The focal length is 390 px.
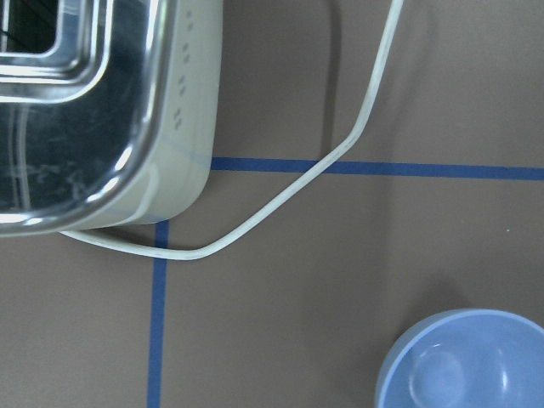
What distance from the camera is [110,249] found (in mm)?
294

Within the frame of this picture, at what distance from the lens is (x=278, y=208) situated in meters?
0.301

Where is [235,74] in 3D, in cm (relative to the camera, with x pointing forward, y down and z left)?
(30.1, -10.0, 2.8)

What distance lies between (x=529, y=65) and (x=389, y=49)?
11.5cm

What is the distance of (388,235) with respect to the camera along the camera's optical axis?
306 mm

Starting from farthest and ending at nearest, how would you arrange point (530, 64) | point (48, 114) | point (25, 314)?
point (530, 64), point (25, 314), point (48, 114)

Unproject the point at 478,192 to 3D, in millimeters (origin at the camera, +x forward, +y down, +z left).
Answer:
(311, -10, -162)

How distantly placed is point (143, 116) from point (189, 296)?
0.184 metres

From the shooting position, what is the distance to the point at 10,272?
28.9 cm

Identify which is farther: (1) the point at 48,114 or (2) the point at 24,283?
(2) the point at 24,283

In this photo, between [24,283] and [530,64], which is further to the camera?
[530,64]

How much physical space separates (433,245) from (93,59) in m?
0.267

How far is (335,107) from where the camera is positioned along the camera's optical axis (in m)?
0.305

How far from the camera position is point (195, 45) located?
7.89 inches

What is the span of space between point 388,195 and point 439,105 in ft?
0.271

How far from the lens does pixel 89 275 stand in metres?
0.293

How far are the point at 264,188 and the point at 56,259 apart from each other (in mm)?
163

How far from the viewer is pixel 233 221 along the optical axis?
0.979 feet

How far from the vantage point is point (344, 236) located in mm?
304

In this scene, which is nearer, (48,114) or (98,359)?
(48,114)

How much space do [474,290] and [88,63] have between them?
30.5 cm

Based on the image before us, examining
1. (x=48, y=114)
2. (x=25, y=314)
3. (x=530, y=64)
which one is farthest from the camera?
(x=530, y=64)

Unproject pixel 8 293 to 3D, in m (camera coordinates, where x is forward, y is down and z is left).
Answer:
(0.289, 0.065, 0.194)
